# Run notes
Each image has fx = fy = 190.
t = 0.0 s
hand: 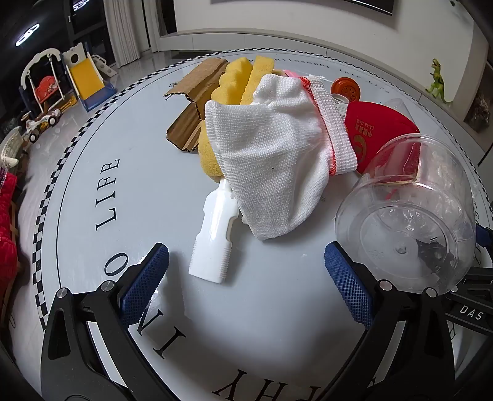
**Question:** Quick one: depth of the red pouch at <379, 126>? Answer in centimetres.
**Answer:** roughly 10.6 centimetres

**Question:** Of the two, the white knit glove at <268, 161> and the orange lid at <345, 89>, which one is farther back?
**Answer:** the orange lid

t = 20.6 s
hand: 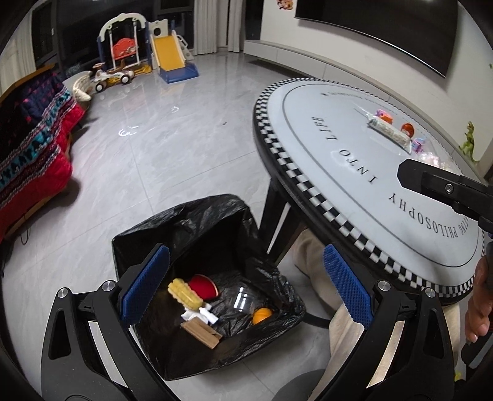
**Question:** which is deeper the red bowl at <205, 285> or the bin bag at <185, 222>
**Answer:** the red bowl

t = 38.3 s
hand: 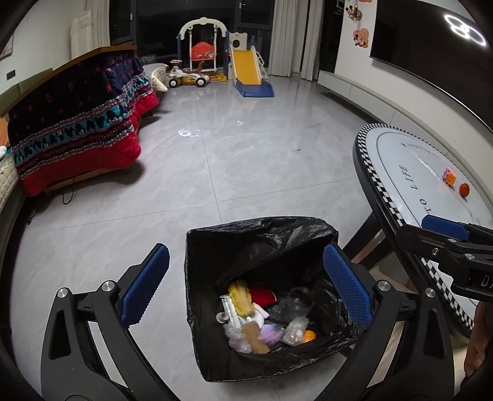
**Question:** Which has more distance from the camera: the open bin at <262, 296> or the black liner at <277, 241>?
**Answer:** the open bin

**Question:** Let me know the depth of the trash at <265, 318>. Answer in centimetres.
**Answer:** roughly 44.3 centimetres

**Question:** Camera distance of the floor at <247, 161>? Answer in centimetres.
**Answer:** roughly 97.5 centimetres

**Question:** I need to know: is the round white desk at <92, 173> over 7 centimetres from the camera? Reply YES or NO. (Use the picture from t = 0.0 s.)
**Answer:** YES

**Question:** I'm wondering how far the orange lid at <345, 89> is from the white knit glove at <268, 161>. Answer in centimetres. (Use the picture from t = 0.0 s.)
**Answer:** roughly 21.0 centimetres

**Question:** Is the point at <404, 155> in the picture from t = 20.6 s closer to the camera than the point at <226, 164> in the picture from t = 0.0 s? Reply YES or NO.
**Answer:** NO

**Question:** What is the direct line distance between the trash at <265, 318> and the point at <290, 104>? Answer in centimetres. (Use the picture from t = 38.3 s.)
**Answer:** roughly 184.0 centimetres

